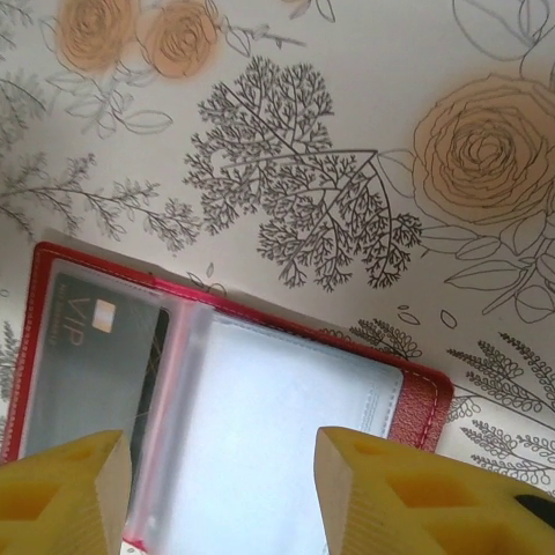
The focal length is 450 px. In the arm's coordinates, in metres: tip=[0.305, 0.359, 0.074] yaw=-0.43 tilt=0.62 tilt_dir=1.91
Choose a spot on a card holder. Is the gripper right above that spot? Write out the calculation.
Card holder: pixel (220, 387)
Where the gripper would land: (299, 387)
Error right in the picture ~ -0.028 m
Error up in the picture ~ -0.003 m
Picture right, in the arm's axes = (cos(yaw), sin(yaw)) = (cos(-0.43), sin(-0.43)) = (0.909, -0.417)
Picture up, in the arm's axes = (-sin(yaw), cos(yaw)) = (0.417, 0.909)
Move = error right * picture right + error up * picture up = -0.028 * (0.909, -0.417) + (-0.003) * (0.417, 0.909) = (-0.027, 0.009) m
Goal = tip + move = (0.305, 0.359) + (-0.027, 0.009) = (0.278, 0.368) m
Distance to move = sqrt((-0.027)**2 + 0.009**2) = 0.028 m
Lined up (within 0.02 m)? 0.028 >= 0.02, so no
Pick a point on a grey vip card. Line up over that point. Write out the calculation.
Grey vip card: pixel (96, 340)
Where the gripper would land: (299, 387)
Error right in the picture ~ -0.083 m
Error up in the picture ~ 0.011 m
Picture right, in the arm's axes = (cos(yaw), sin(yaw)) = (cos(-0.43), sin(-0.43)) = (0.909, -0.417)
Picture up, in the arm's axes = (-sin(yaw), cos(yaw)) = (0.417, 0.909)
Move = error right * picture right + error up * picture up = -0.083 * (0.909, -0.417) + 0.011 * (0.417, 0.909) = (-0.071, 0.045) m
Goal = tip + move = (0.305, 0.359) + (-0.071, 0.045) = (0.234, 0.404) m
Distance to move = sqrt((-0.071)**2 + 0.045**2) = 0.084 m
Lined up before the move (within 0.02 m)? 0.084 >= 0.02, so no
